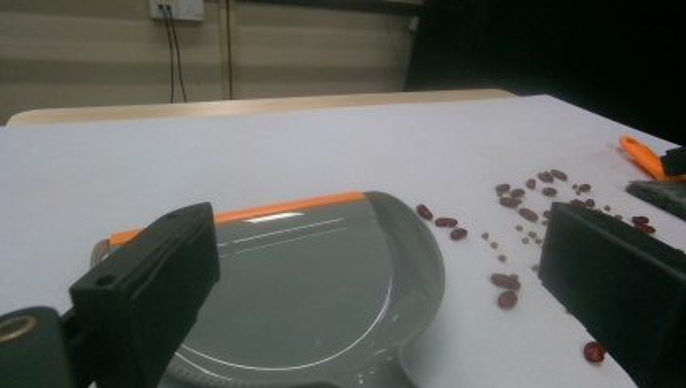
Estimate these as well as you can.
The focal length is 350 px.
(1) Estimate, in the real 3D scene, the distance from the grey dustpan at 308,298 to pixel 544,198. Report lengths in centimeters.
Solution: roughly 25.5 centimeters
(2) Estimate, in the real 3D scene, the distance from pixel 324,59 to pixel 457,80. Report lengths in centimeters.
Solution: roughly 58.2 centimeters
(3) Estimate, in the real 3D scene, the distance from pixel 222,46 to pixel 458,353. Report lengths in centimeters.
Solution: roughly 142.7 centimeters
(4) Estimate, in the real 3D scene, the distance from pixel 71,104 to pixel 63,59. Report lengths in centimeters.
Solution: roughly 14.5 centimeters
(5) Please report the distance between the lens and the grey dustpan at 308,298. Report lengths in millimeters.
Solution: roughly 196 millimeters
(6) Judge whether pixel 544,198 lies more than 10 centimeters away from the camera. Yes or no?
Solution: yes
